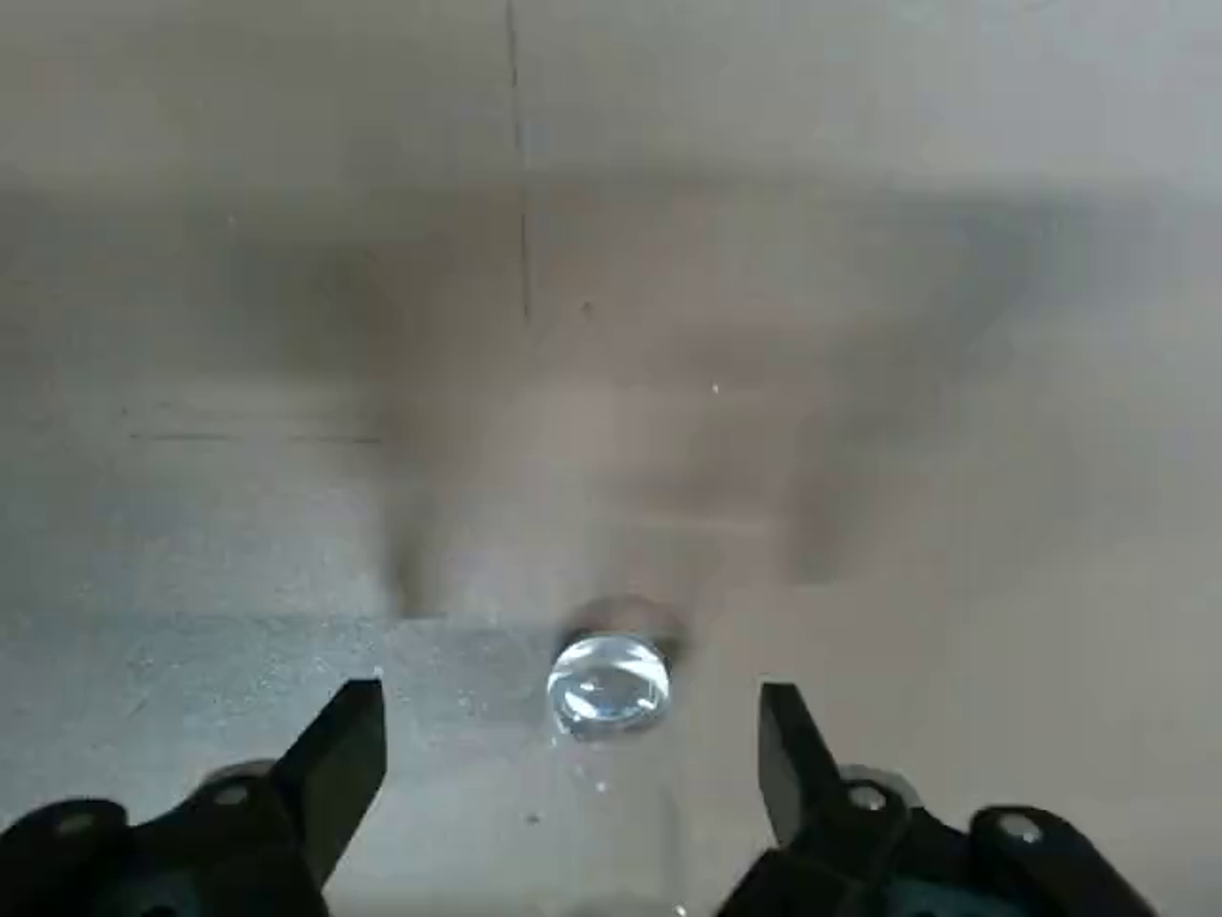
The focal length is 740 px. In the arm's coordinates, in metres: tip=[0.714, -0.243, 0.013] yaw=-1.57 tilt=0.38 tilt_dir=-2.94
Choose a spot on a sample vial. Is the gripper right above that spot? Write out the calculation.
Sample vial: pixel (606, 682)
Spot straight below the gripper: (574, 670)
Offset right in the image ≈ 0.007 m
Offset up in the image ≈ -0.004 m
Image right, in the arm's axes = (cos(yaw), sin(yaw)) = (cos(-1.57), sin(-1.57)) = (0.001, -1.000)
Image up, in the arm's axes = (-sin(yaw), cos(yaw)) = (1.000, 0.001)
Move = offset right · image right + offset up · image up = 0.007 · (0.001, -1.000) + (-0.004) · (1.000, 0.001) = (-0.004, -0.007) m
Goal = tip + move = (0.714, -0.243) + (-0.004, -0.007) = (0.710, -0.250) m
Distance to move = √((-0.004)² + (-0.007)²) = 0.008 m
Lined up (within 0.02 m)? 0.008 < 0.02, so yes
